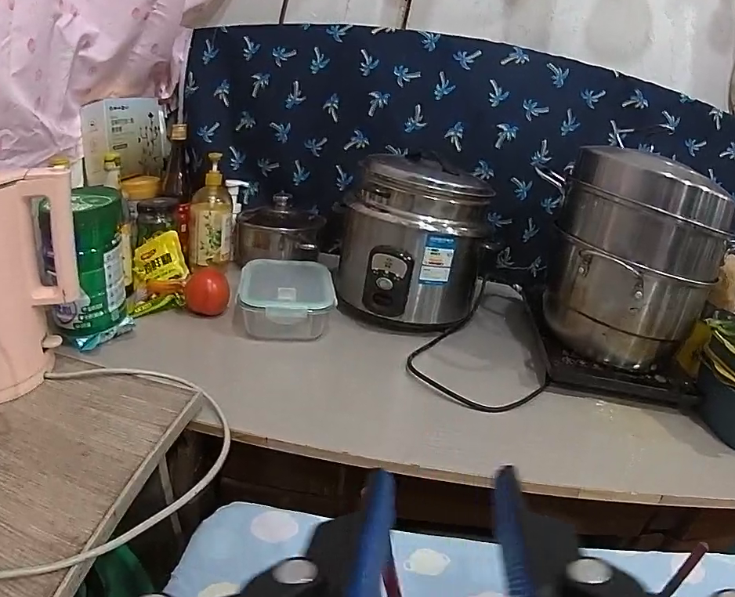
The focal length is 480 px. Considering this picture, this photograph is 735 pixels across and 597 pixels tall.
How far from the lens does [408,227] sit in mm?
719

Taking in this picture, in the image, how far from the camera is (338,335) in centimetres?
75.7

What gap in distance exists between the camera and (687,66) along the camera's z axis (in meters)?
0.874

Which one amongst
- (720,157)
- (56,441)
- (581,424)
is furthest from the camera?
(720,157)

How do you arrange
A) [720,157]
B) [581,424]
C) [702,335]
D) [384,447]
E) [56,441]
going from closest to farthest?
[56,441] < [384,447] < [581,424] < [702,335] < [720,157]

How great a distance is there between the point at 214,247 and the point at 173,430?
0.486 meters

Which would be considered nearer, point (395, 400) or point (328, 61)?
point (395, 400)

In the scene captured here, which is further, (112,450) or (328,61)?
(328,61)

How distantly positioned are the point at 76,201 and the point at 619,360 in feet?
2.701

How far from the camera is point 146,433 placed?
1.451 ft

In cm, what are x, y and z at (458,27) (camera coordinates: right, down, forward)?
(17.7, -61.4, 94.8)

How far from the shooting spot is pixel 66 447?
1.311 feet

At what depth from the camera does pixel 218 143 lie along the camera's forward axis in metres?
1.035

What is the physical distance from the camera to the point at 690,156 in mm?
846

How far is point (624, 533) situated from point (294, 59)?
1104 mm

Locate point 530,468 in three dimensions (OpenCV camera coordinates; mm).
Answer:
(184, 194, 504)

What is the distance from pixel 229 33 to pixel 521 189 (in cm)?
73.0

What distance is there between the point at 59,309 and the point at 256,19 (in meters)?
0.802

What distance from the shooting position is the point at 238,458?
57.8cm

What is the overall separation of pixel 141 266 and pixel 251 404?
0.402 m

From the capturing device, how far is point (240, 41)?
929 millimetres

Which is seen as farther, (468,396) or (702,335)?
(702,335)

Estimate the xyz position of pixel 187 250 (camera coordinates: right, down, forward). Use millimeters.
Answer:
(-346, -97, 879)
